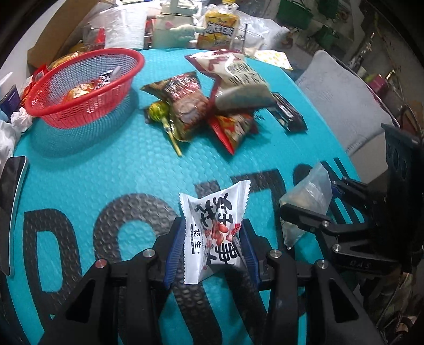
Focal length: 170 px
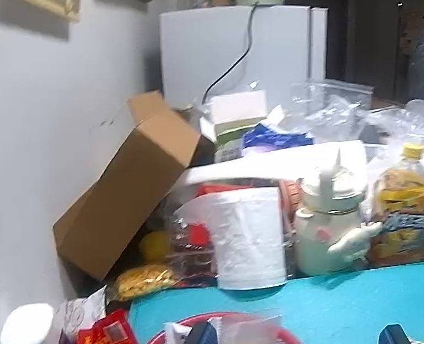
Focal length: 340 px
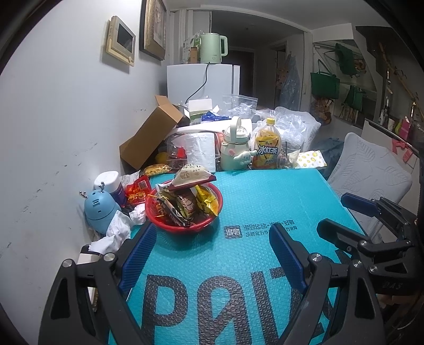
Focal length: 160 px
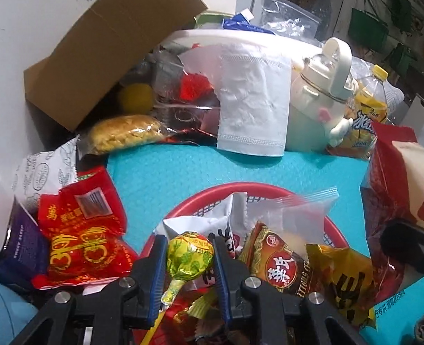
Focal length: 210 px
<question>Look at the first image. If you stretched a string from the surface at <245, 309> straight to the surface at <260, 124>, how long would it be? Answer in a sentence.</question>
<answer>The surface at <245, 309> and the surface at <260, 124> are 24.1 cm apart.</answer>
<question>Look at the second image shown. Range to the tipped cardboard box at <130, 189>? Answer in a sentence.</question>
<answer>The estimated depth of the tipped cardboard box at <130, 189> from the camera is 45.0 cm.</answer>
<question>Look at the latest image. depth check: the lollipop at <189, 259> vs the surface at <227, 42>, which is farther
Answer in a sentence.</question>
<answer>Out of the lollipop at <189, 259> and the surface at <227, 42>, the one further from the camera is the surface at <227, 42>.</answer>
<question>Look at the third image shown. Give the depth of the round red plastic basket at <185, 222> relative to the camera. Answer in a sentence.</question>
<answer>The round red plastic basket at <185, 222> is at a depth of 30.3 cm.</answer>
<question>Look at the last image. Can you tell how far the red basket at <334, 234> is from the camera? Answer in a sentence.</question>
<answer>The z-distance from the camera to the red basket at <334, 234> is 16.2 cm.</answer>
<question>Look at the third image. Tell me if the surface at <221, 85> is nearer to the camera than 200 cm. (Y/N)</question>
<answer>Y</answer>
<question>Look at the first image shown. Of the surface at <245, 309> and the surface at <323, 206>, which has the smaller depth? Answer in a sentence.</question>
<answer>Comparing the surface at <245, 309> and the surface at <323, 206>, the smaller distance from the camera belongs to the surface at <245, 309>.</answer>
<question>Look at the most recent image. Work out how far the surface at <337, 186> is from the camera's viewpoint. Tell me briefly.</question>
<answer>The surface at <337, 186> is at a depth of 27.0 cm.</answer>
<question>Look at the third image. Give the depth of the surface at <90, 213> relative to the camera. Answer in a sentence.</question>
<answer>Seen from the camera, the surface at <90, 213> lies at a depth of 27.9 cm.</answer>
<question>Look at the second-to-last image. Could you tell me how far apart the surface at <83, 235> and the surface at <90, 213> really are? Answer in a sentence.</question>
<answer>The surface at <90, 213> lies at a distance from the surface at <83, 235> of about 6.7 cm.</answer>
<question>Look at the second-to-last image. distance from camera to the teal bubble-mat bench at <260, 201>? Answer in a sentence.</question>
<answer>The camera sees the teal bubble-mat bench at <260, 201> at a depth of 43.8 cm.</answer>
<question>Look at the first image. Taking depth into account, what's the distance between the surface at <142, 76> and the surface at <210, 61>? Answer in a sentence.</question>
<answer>The Euclidean distance from the surface at <142, 76> to the surface at <210, 61> measures 15.0 cm.</answer>
